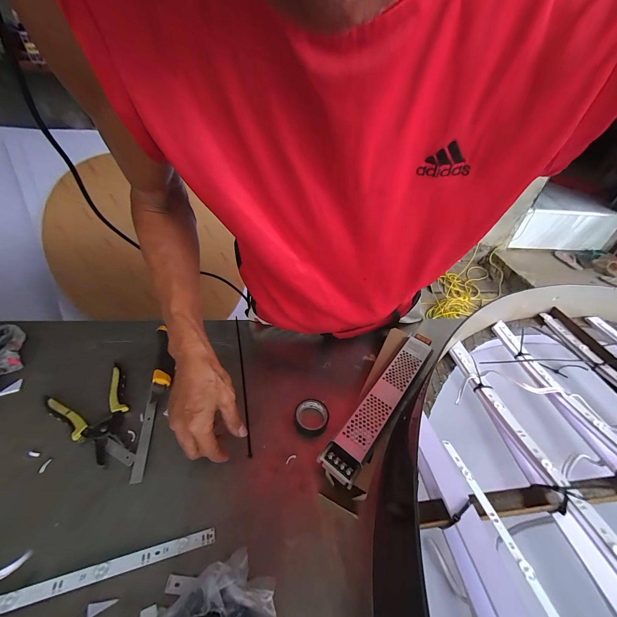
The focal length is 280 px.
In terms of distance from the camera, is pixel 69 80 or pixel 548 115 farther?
pixel 69 80

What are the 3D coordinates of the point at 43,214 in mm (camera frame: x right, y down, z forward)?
(-1184, -418, 1240)

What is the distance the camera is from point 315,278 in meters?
0.32

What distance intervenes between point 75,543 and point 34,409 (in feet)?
0.70

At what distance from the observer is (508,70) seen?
0.15m

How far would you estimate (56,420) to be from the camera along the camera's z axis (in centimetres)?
40.4

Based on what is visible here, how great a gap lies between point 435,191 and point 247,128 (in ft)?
0.48

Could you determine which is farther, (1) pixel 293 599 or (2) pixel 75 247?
(2) pixel 75 247

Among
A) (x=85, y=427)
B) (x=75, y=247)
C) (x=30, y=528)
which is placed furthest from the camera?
(x=75, y=247)

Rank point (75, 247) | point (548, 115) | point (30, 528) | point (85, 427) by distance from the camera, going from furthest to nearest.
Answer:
point (75, 247), point (85, 427), point (30, 528), point (548, 115)

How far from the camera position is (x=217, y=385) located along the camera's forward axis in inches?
13.37

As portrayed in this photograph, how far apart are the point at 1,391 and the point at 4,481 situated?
152 millimetres

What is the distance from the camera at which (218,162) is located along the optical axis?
0.704ft

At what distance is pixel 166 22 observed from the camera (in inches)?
6.26

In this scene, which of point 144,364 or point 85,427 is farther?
point 144,364

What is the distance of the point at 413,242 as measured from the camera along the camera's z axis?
262 millimetres

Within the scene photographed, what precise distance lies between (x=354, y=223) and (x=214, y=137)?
125 millimetres

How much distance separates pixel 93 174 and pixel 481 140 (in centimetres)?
157.6

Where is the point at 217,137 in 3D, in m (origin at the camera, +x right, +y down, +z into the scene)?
(-0.066, -0.125, 0.203)

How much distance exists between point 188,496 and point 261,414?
135 mm

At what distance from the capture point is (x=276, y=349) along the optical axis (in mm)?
534

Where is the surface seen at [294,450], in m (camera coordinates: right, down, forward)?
(-0.021, 0.205, 0.402)

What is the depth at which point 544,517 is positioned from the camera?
302 mm
